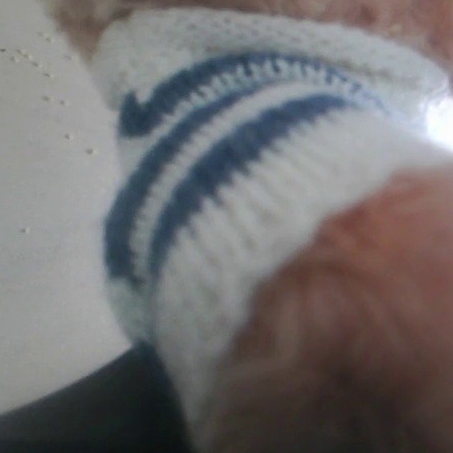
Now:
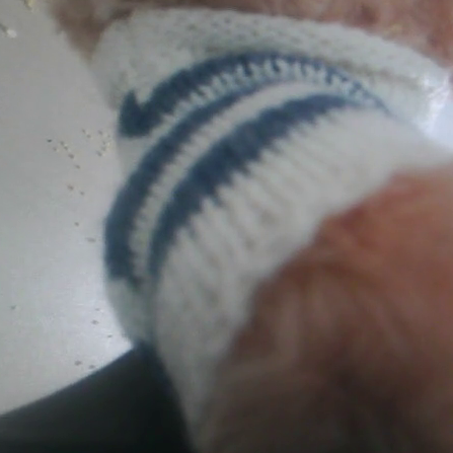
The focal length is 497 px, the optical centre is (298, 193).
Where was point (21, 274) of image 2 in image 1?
[22, 196]
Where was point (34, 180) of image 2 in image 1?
[2, 97]
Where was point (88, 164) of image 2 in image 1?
[59, 71]
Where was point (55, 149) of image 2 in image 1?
[13, 59]
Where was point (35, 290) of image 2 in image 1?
[45, 210]
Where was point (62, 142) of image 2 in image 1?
[19, 50]
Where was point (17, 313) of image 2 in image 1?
[32, 236]
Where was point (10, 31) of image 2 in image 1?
out of view
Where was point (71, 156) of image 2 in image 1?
[35, 65]
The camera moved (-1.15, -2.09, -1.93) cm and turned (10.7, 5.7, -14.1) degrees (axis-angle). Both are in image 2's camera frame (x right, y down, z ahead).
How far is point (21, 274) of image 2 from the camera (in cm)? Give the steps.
Same point in image 1: (22, 196)
Lens distortion: small
Corrected for the turn = (22, 196) rotated by (-10.7, -5.7, 14.1) degrees = (-52, 213)
Parallax in x = -52 - 21 = -73 px
Pixels from centre = -52 - 298 = -350 px
Depth = (focal length · move right - pixels from centre · move ahead) / parallax = (497 · (-1.15) - (-350) · (-1.93)) / (-73) = (-571.55 - 675.5) / (-73) = -1247.05 / (-73) = 17.1 cm
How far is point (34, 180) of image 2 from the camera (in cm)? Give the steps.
Same point in image 1: (2, 97)
Lens distortion: small
Corrected for the turn = (2, 97) rotated by (-10.7, -5.7, 14.1) degrees = (-35, 110)
Parallax in y = 110 - 180 = -70 px
Pixels from centre = 110 - 193 = -83 px
Depth = (focal length · move down - pixels from centre · move ahead) / parallax = (497 · (-2.09) - (-83) · (-1.93)) / (-70) = (-1038.73 - 160.19) / (-70) = -1198.92 / (-70) = 17.1 cm
